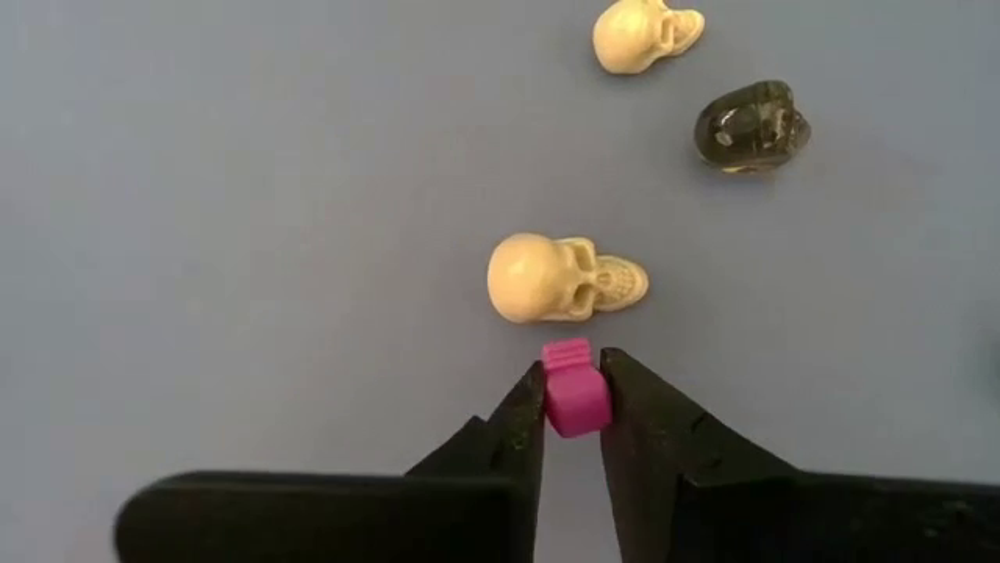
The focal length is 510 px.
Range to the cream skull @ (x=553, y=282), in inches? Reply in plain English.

The cream skull @ (x=553, y=282) has a depth from the camera of 4.0 inches.

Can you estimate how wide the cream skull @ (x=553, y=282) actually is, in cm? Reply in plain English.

From the image, the width of the cream skull @ (x=553, y=282) is estimated at 1.7 centimetres.

